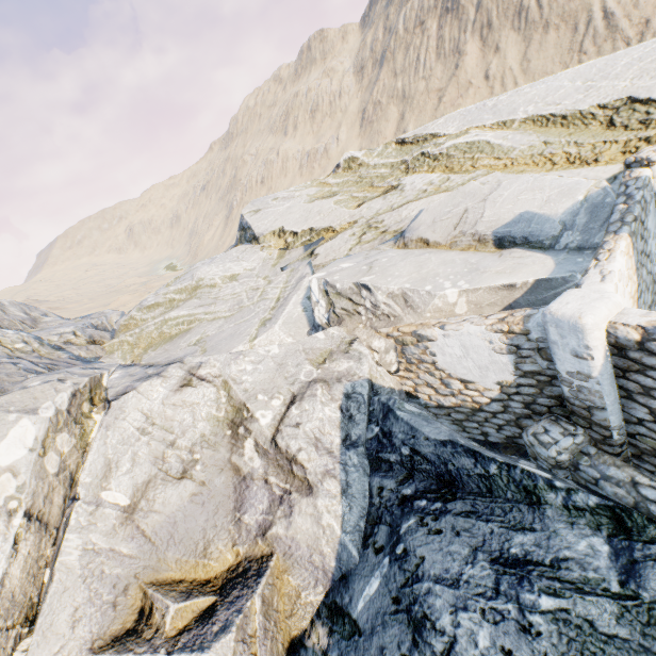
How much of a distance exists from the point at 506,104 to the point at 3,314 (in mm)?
27744

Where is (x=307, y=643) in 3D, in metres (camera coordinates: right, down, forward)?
(-0.28, 4.27, 4.67)

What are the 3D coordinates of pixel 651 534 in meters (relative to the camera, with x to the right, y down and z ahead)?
(3.36, 2.14, 3.58)

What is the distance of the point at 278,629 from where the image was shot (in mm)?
4747

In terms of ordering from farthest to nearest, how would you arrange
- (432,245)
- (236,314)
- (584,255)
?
1. (236,314)
2. (432,245)
3. (584,255)

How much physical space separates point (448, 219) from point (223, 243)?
70.8 metres

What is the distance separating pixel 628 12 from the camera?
2966 cm

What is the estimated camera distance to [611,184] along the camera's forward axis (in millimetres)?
8885

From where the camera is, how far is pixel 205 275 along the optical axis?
1403 cm

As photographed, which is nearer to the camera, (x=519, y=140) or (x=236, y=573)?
(x=236, y=573)

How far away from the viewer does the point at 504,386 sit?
20.0 feet

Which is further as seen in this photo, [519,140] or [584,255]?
[519,140]

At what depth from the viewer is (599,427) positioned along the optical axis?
512cm

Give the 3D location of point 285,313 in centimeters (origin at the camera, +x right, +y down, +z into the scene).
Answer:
(-124, -43, 1001)

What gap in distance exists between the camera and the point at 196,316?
1267cm

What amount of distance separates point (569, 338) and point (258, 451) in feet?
16.5

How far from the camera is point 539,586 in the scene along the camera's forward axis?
11.7ft

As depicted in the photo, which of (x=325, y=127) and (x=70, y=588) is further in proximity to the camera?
(x=325, y=127)

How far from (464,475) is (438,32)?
6308 centimetres

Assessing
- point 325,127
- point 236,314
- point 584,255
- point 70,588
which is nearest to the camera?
point 70,588

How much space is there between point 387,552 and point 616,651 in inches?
91.2

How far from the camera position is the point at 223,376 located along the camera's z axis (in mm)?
6547

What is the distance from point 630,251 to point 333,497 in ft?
21.2
